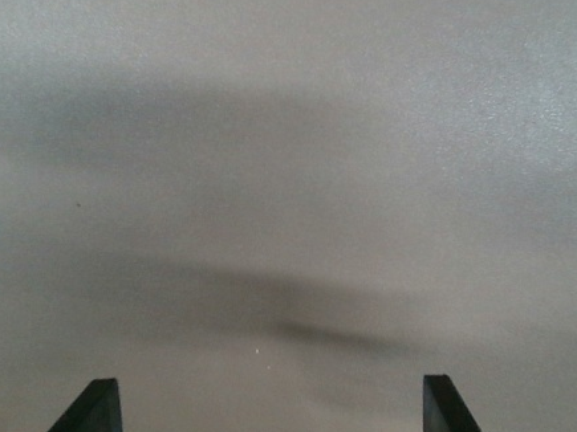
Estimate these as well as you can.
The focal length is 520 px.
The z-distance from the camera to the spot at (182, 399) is 9 inches.
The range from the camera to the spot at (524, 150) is 8 inches.
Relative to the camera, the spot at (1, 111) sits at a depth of 9 inches.
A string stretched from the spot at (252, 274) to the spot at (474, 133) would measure 4 inches.
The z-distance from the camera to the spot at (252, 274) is 9 inches.
